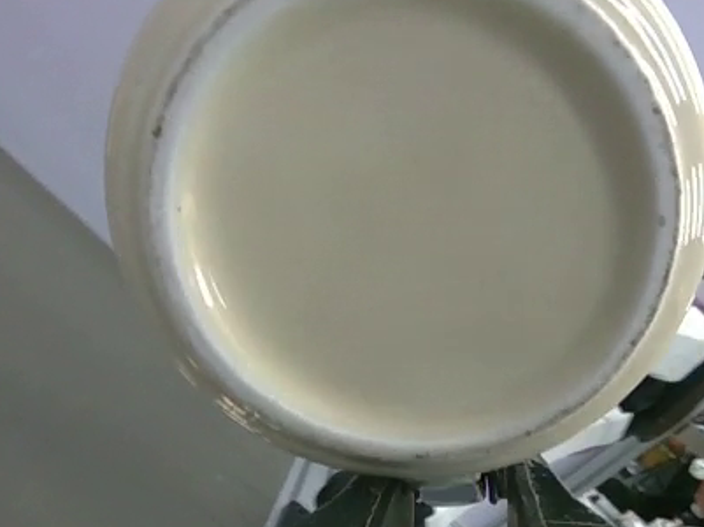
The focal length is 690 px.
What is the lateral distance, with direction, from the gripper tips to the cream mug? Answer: 0.7 cm to the left
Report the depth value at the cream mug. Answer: 9.2 cm
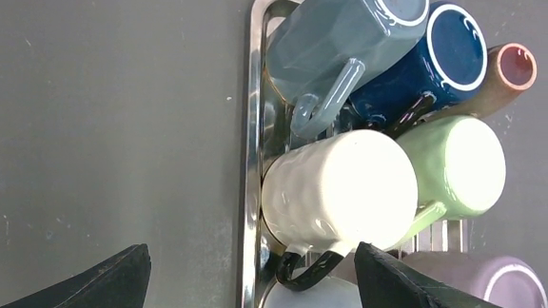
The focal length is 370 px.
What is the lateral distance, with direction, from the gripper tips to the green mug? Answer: 15.2 cm to the right
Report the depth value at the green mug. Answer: 27.5 cm
